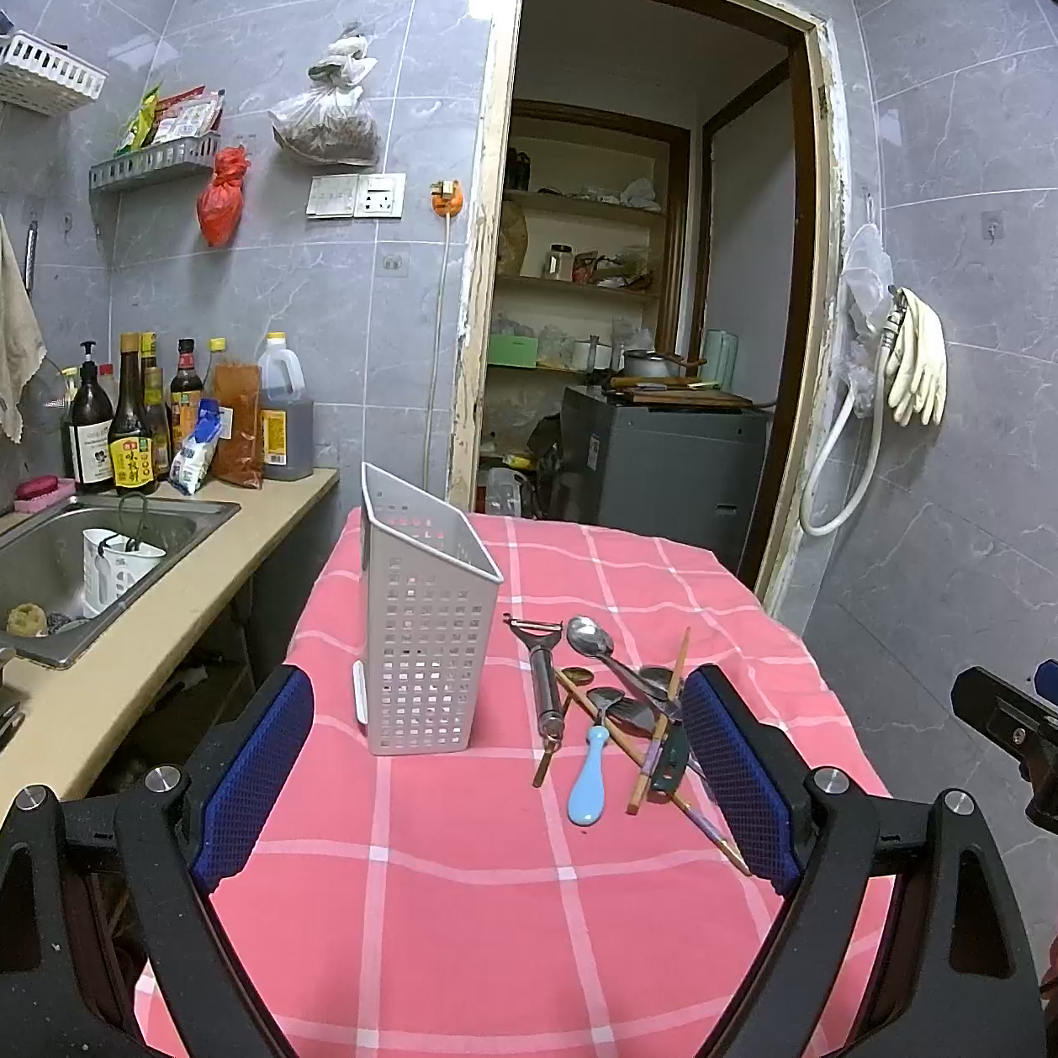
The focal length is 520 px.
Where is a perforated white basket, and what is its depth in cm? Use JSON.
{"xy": [431, 581], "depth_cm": 27.3}
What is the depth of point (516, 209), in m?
1.866
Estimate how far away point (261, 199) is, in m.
0.721
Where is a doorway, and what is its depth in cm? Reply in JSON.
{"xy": [626, 107], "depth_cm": 158.0}
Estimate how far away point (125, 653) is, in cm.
35.2
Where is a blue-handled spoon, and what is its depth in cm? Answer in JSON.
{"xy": [589, 794], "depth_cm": 29.4}
